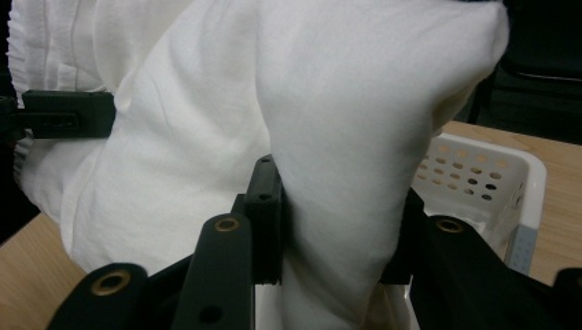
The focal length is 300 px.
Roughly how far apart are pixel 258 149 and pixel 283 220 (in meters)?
0.032

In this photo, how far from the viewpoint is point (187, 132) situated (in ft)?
0.382

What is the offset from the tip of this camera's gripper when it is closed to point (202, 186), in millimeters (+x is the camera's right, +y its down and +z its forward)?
(-42, 2, 1)

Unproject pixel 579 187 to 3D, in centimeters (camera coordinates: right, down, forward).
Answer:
(27.6, 2.2, 28.3)

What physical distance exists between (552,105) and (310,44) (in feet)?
4.525

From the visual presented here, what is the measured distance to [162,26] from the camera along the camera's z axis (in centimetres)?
14.4

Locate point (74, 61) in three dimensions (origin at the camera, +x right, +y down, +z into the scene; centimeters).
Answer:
(-11.3, -5.4, 15.5)

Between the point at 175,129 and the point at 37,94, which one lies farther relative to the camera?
the point at 37,94

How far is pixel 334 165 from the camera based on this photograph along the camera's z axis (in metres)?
0.069

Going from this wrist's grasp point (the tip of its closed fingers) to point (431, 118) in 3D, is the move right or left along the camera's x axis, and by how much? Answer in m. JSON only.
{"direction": "right", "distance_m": 0.019}

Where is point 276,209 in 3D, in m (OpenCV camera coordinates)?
(-0.003, 0.011, 0.074)

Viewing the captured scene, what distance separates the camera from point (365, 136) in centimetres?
6.2

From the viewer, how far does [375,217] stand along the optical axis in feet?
0.221

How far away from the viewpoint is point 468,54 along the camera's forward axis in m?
0.050

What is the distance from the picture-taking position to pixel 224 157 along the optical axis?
110 millimetres

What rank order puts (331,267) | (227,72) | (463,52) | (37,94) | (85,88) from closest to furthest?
(463,52), (331,267), (227,72), (37,94), (85,88)

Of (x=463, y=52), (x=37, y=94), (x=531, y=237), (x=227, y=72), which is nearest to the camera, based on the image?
(x=463, y=52)

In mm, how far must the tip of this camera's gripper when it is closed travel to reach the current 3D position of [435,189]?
241

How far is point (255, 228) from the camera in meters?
0.074

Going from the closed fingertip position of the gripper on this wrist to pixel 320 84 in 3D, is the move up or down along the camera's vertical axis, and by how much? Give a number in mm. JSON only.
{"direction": "up", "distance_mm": 25}

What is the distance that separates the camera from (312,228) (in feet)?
0.254

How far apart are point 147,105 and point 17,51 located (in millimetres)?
87

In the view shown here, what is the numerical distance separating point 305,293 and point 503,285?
47 millimetres

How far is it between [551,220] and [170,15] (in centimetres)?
34.5

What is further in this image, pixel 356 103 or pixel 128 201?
pixel 128 201

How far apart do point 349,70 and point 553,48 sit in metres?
0.864

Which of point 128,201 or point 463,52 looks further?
point 128,201
